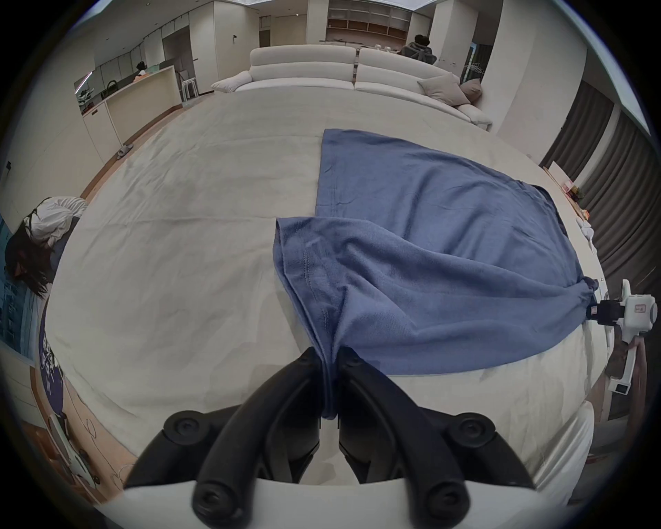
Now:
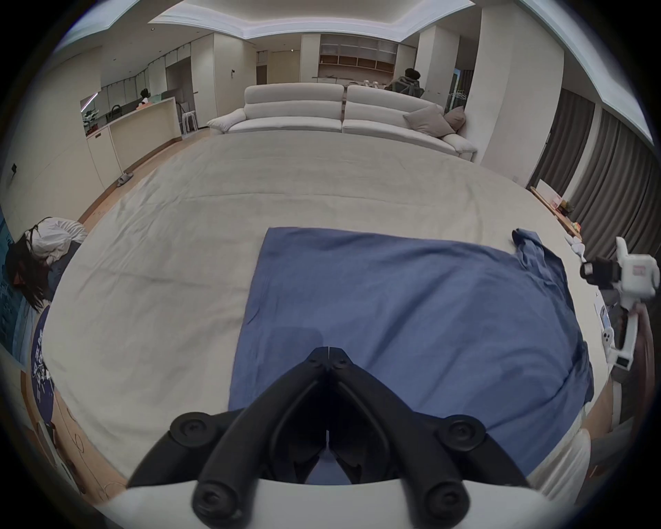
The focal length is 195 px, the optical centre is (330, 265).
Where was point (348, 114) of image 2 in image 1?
[361, 77]
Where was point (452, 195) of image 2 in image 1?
[477, 157]
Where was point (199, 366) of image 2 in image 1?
[242, 309]
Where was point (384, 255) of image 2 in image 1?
[429, 197]
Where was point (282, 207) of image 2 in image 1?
[318, 148]
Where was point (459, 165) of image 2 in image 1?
[478, 133]
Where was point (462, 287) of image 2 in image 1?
[497, 236]
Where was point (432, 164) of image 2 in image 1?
[455, 128]
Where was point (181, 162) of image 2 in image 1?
[192, 117]
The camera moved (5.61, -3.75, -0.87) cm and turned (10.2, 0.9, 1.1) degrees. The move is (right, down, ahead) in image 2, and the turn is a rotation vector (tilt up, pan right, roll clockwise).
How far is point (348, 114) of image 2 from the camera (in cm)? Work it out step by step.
Same point in image 1: (361, 77)
Lens distortion: too large to triangulate
Depth ~ 171.5 cm
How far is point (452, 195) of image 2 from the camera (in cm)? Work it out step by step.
Same point in image 1: (477, 157)
Lens distortion: too large to triangulate
Depth ~ 42.3 cm
